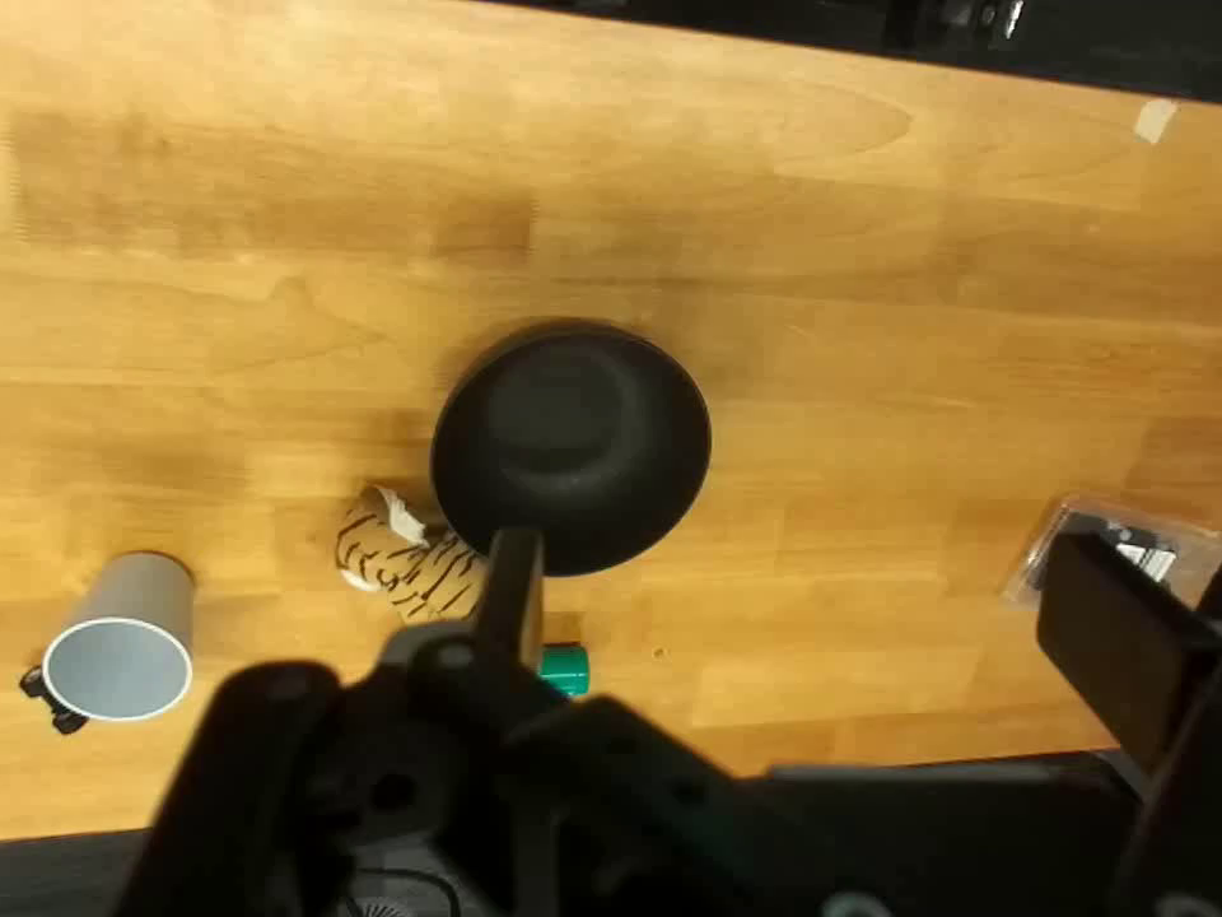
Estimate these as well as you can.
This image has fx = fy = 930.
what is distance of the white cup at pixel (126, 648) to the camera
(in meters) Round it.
About 0.60 m from the camera.
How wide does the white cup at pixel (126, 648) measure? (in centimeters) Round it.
Somewhere near 7 cm.
